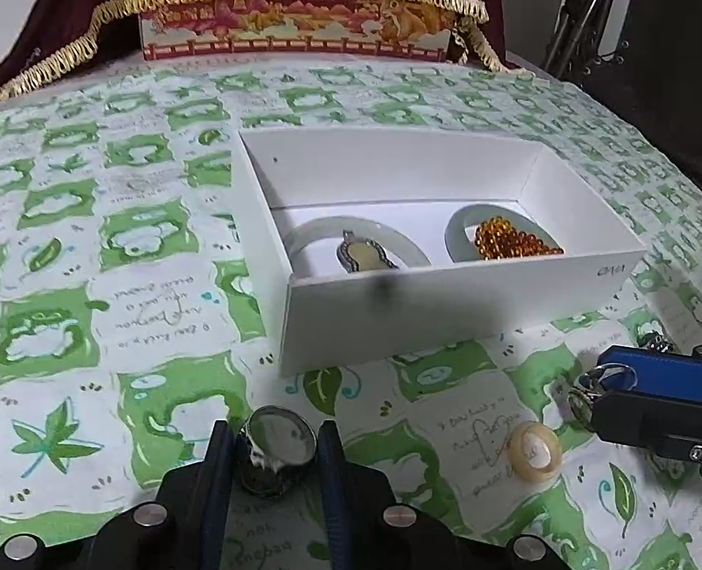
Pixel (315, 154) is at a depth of 19 cm.
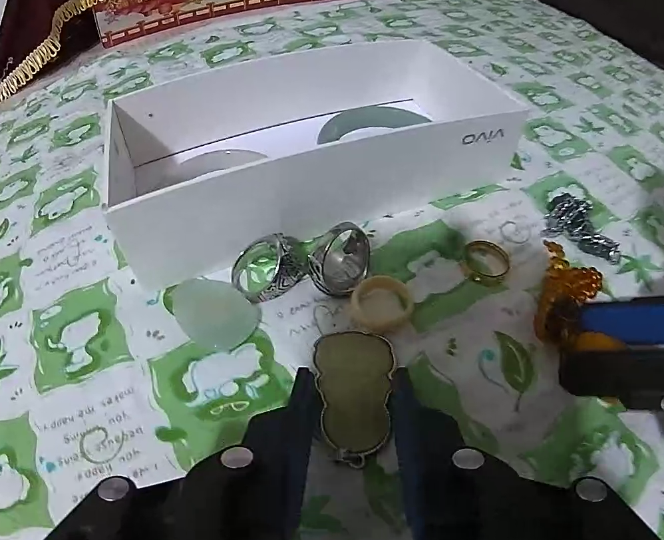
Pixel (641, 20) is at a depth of 45 cm.
